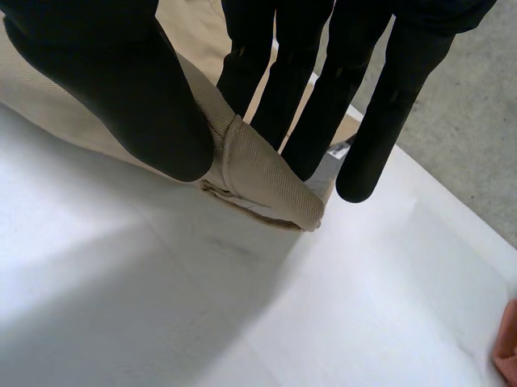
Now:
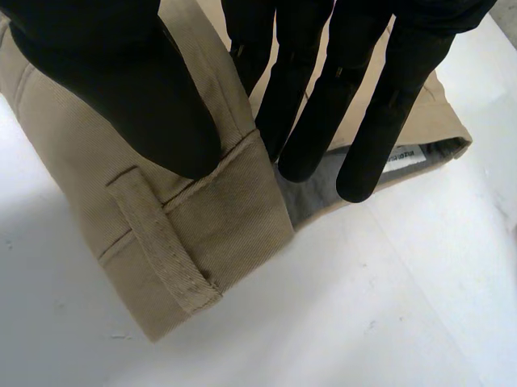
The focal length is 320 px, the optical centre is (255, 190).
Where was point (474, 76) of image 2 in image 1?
[387, 191]
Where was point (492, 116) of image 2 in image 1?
[416, 231]
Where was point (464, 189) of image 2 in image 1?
[421, 337]
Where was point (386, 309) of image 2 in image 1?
out of view
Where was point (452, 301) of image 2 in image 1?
out of view
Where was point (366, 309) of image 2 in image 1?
out of view
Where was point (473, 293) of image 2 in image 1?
out of view
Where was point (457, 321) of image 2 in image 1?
out of view
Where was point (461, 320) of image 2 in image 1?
out of view
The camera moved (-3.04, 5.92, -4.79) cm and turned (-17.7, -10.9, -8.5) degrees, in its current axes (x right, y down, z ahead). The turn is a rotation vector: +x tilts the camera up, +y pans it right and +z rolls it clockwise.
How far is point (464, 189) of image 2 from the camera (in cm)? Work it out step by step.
Match in image 1: (421, 337)
Lens distortion: small
With the camera's turn undone = (421, 337) rotated by (17.7, 10.9, 8.5) degrees = (467, 266)
Parallax in y = 266 − 189 = 77 px
Pixels from centre = 266 − 190 = 76 px
Depth = (focal length × move down − pixels from centre × move ahead) ÷ parallax = (320 × 5.92 − 76 × (-4.79)) ÷ 77 = (1894.4 − (-364.04)) ÷ 77 = 2258.44 ÷ 77 = 29.3 cm
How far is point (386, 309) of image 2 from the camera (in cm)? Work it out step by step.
Match in image 1: out of view, so can't triangulate
Estimated depth ≈ 19.0 cm
